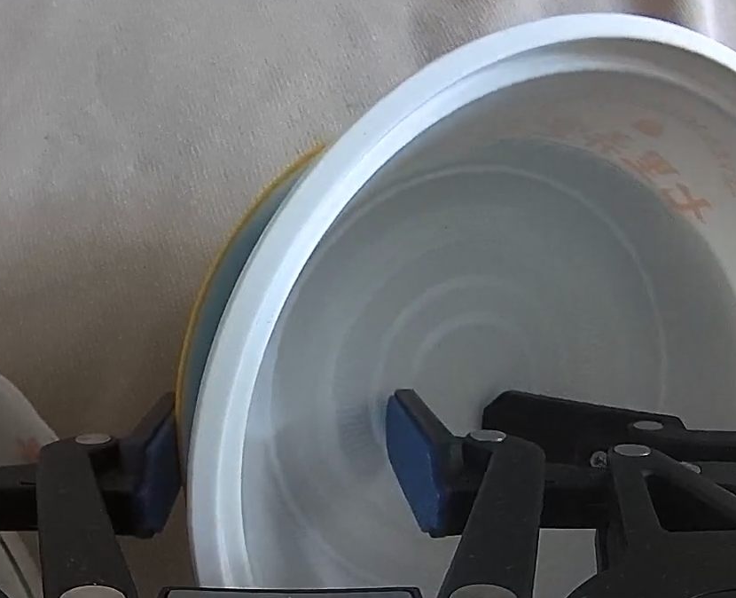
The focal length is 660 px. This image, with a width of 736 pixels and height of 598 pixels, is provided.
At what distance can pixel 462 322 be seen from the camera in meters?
0.158

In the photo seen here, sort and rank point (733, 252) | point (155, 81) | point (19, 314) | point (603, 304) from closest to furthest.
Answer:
point (733, 252) → point (603, 304) → point (19, 314) → point (155, 81)

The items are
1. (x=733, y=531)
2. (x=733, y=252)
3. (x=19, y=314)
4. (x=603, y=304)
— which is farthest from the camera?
(x=19, y=314)

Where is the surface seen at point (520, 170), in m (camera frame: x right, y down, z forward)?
(0.035, -0.029, 0.148)

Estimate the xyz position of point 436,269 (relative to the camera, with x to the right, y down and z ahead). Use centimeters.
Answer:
(1.6, -0.7, 15.2)

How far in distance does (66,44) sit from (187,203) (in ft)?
0.287

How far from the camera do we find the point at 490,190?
150 millimetres

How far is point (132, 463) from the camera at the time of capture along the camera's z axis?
9.5cm

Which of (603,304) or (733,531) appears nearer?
(733,531)

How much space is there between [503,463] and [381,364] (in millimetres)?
55

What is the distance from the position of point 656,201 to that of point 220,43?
169 millimetres

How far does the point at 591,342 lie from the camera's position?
163mm

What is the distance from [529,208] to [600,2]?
0.163 m

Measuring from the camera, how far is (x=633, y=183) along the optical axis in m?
0.144

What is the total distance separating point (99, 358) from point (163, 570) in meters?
0.073

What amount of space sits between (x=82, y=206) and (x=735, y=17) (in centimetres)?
30.7

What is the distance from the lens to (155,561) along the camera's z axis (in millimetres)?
188

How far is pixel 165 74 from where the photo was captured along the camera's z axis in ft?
0.751

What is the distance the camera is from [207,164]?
223 mm

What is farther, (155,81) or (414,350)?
(155,81)

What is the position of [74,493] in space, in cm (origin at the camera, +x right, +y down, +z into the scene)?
(-3.9, 2.7, 8.2)

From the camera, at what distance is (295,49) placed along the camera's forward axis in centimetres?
23.6

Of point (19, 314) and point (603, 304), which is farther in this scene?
point (19, 314)
